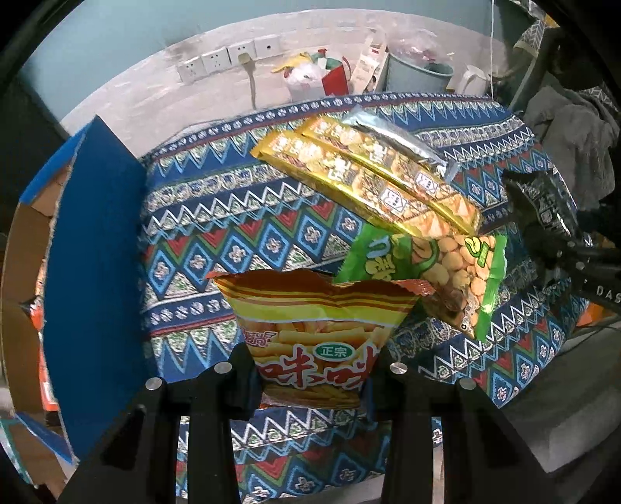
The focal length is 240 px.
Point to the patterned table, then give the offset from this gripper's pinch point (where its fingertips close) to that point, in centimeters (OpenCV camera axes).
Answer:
(217, 233), offset (-8.4, -6.1, 7.8)

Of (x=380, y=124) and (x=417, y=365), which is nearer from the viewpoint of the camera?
(x=417, y=365)

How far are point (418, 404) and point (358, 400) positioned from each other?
31mm

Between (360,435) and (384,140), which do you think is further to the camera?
(384,140)

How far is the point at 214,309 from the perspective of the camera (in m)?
0.182

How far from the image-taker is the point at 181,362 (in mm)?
159

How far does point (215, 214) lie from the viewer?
0.215 meters

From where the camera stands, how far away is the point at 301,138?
0.216 meters

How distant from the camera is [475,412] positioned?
49mm

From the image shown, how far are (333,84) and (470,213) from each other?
1.868 ft

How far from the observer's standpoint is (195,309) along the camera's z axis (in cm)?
17.9

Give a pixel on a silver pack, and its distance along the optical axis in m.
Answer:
(400, 144), 0.225 m

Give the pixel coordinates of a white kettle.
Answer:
[472, 81]

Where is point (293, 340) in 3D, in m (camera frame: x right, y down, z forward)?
(-0.005, 0.026, 0.074)

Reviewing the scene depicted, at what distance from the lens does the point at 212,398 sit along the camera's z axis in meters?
0.060

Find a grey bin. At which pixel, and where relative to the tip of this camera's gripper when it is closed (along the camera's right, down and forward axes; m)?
(415, 74), offset (0.327, -0.609, 0.375)

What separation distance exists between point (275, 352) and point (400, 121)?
30.9cm

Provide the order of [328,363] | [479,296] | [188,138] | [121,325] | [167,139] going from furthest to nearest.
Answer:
[167,139], [188,138], [121,325], [479,296], [328,363]

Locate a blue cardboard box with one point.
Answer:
(93, 252)

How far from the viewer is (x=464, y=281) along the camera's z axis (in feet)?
0.411

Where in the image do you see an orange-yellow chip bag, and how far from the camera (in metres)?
(314, 330), 0.073 metres

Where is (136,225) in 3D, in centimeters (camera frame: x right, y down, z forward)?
(-18.5, -3.9, 20.4)

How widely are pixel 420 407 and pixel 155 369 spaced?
0.200 meters
